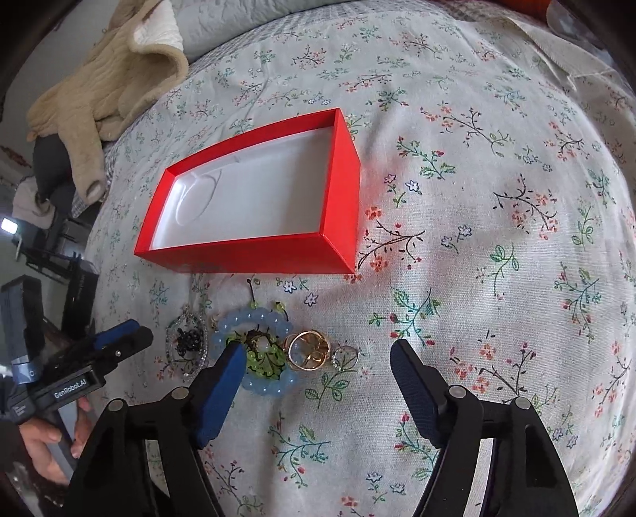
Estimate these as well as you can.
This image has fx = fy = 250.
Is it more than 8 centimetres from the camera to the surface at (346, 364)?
Yep

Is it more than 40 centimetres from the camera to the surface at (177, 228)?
Nope

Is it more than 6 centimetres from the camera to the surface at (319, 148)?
Yep

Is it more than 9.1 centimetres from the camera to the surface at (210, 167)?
Yep

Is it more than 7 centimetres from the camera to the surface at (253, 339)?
Yep

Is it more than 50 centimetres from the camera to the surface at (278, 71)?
Nope

